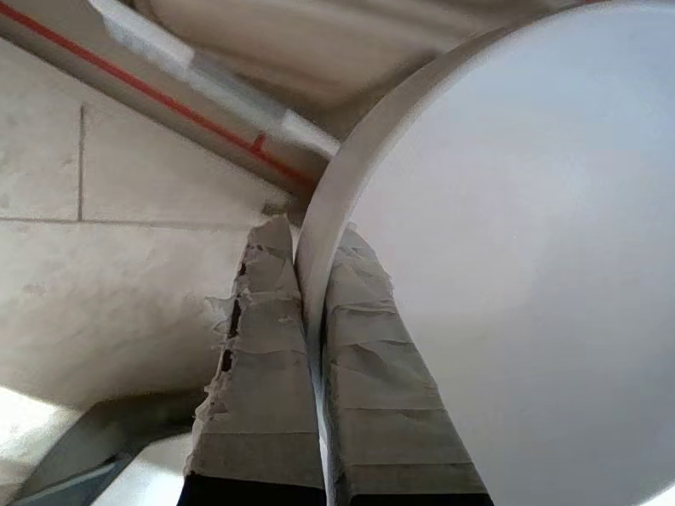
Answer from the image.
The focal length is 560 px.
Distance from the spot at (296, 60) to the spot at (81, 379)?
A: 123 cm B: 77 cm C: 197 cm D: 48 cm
D
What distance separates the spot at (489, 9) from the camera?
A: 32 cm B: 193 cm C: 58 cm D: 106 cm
A
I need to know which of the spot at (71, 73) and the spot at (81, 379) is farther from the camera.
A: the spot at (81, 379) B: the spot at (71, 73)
A
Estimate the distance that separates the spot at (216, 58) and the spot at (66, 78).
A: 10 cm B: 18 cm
B
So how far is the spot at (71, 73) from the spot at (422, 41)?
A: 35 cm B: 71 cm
A
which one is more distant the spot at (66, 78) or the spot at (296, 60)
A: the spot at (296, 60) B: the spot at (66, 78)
B
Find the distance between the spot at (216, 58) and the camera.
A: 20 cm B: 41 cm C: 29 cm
B
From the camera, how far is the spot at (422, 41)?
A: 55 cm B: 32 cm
B
